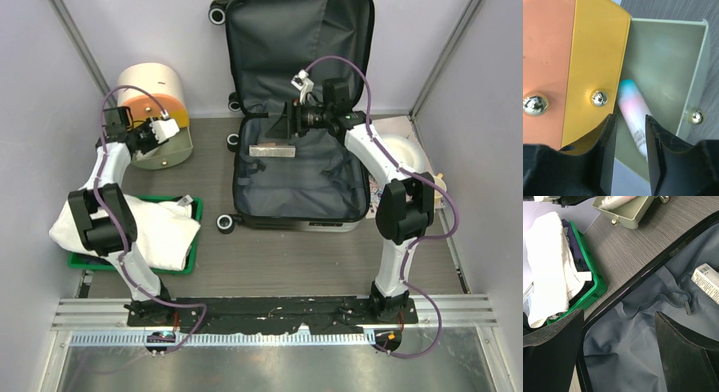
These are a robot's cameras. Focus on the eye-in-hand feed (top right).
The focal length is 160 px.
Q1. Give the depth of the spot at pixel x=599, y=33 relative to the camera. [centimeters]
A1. Approximately 18.3 centimeters

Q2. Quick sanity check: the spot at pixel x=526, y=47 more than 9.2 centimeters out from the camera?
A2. Yep

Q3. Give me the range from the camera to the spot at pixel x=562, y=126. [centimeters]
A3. Approximately 19.3 centimeters

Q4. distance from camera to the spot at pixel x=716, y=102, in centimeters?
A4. Approximately 23.3 centimeters

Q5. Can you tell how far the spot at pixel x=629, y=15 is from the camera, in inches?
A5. Approximately 8.1 inches

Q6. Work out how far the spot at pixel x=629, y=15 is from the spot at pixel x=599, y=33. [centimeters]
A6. Approximately 5.3 centimeters

